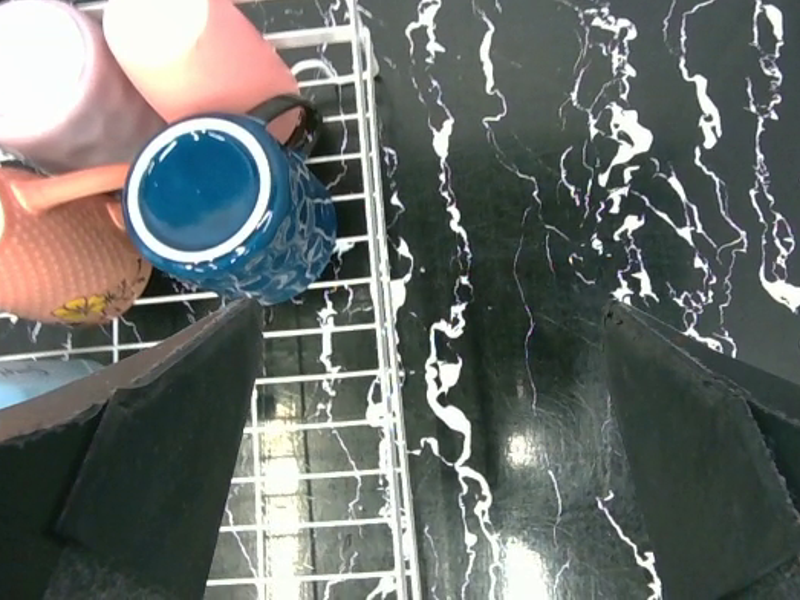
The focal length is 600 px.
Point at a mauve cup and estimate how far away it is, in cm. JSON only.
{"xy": [37, 86], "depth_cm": 29.9}
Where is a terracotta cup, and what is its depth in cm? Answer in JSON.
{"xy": [34, 247], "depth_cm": 27.7}
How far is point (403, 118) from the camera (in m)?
0.417
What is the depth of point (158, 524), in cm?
9.6
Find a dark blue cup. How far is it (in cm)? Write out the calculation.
Position in the image: (228, 210)
Opposite edges: (150, 141), (308, 284)
Apparent size = √((308 − 150)² + (284 − 141)²) = 213 px
Actual size ≈ 10.8 cm
Depth = focal length × actual size ÷ apparent size = 600 × 10.8 ÷ 213 = 30.4 cm
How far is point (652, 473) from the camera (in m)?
0.114
